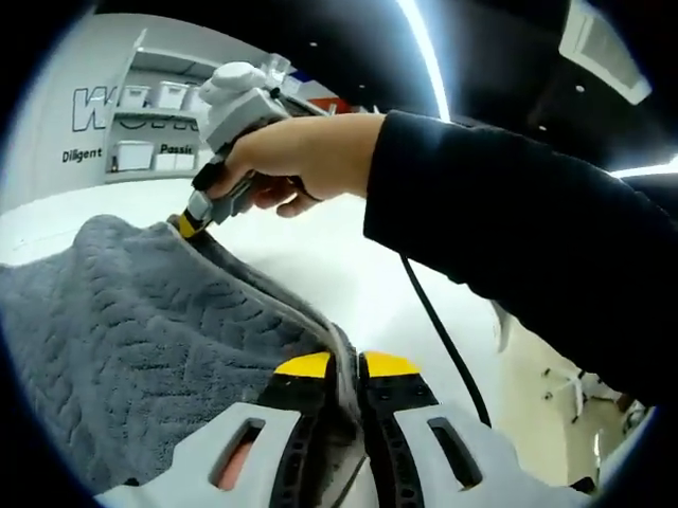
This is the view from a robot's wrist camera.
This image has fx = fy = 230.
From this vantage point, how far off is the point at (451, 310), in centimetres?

About 24.6 cm

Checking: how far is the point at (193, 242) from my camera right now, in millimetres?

About 190 mm

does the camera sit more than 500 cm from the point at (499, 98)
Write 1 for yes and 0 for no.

0

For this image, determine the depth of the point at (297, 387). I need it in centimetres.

About 7.4 cm

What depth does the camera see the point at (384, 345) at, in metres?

About 0.171 m

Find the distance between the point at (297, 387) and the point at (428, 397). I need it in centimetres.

About 4.9 cm

